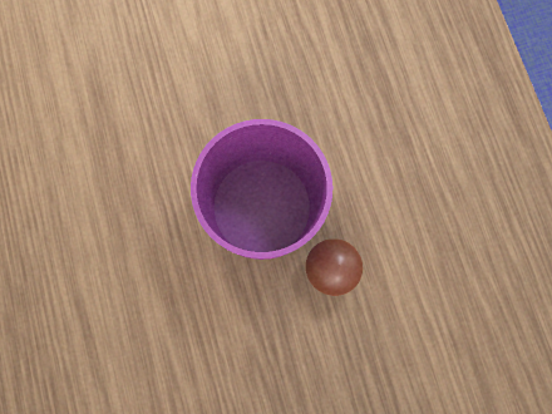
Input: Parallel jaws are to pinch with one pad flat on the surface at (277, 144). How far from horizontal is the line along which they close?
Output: 2°.
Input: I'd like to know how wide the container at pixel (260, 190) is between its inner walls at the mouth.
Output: 81 millimetres.
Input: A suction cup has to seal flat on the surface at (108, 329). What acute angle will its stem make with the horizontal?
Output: 90°.
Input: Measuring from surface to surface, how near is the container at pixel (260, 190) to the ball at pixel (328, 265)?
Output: 9 millimetres.
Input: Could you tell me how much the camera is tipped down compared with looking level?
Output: 80°.
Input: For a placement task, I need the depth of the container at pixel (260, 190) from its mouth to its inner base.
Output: 76 millimetres.
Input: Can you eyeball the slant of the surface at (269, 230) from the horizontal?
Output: 0°.
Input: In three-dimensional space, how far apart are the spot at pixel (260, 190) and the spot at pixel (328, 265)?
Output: 85 millimetres.
